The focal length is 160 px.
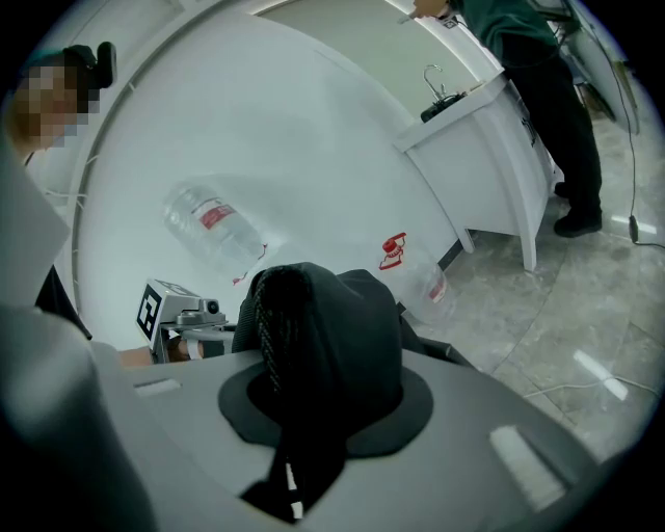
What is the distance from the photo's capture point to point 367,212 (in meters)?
0.76

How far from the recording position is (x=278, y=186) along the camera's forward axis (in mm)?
673

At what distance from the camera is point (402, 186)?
739 mm

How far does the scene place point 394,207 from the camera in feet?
2.51

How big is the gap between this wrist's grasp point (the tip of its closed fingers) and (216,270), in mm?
647

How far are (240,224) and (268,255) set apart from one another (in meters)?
0.17

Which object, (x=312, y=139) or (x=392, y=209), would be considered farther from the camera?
(x=392, y=209)

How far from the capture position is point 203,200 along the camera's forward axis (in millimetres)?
478

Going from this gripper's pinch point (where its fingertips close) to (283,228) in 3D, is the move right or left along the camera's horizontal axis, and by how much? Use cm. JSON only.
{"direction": "left", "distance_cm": 22.3}

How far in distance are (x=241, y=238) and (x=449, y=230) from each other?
3.691ft

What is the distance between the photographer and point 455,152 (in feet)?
1.51

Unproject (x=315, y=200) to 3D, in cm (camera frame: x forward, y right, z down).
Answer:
(71.1, -7.4, -30.1)

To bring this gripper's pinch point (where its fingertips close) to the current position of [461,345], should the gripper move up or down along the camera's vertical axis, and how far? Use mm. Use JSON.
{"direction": "down", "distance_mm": 325}

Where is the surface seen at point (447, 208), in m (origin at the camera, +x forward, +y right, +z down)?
(0.760, 0.669, -0.320)

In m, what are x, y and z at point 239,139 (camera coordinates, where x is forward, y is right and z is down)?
(0.579, -0.442, -0.599)

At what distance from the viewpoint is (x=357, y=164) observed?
68.7 cm

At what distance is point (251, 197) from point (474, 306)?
1222mm

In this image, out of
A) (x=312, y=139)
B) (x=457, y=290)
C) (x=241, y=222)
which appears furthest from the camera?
(x=457, y=290)

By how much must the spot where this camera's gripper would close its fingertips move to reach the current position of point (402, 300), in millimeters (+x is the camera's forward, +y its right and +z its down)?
(648, 373, 136)

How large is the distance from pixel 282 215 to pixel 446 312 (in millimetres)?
957

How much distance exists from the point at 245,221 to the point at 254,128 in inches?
18.88

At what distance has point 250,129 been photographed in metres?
0.57

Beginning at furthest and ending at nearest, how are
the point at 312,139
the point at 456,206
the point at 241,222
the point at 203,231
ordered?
1. the point at 456,206
2. the point at 312,139
3. the point at 241,222
4. the point at 203,231

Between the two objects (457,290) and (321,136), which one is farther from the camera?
(457,290)

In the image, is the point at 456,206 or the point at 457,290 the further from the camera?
the point at 457,290

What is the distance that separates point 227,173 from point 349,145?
1.994 feet

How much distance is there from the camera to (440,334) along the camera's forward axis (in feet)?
2.21
